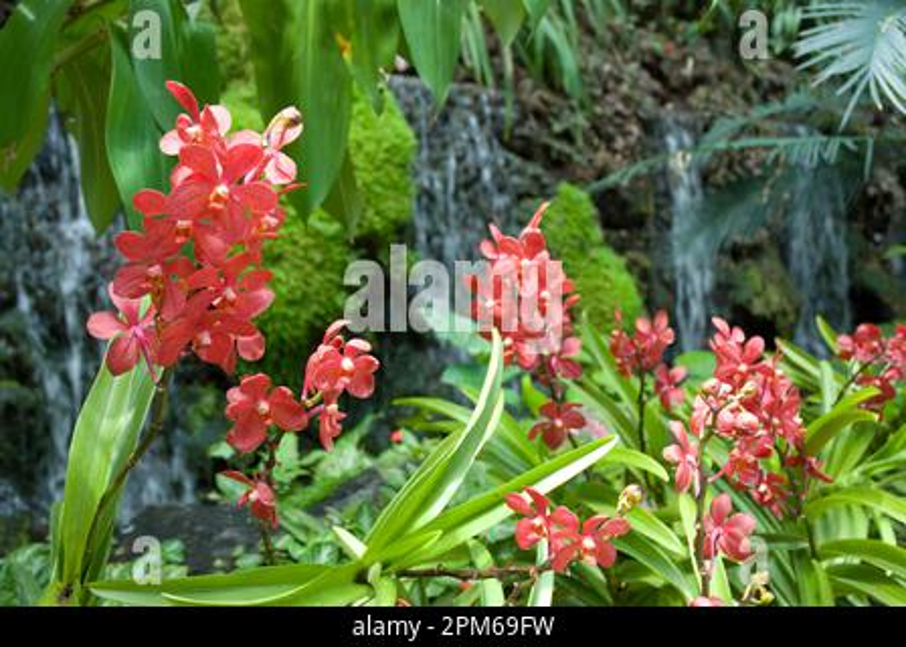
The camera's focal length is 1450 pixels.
Input: How long would the broad green leaf near (241, 587) be if I held it up to a ruler (meters)? No need to be exact.
Output: 0.3m
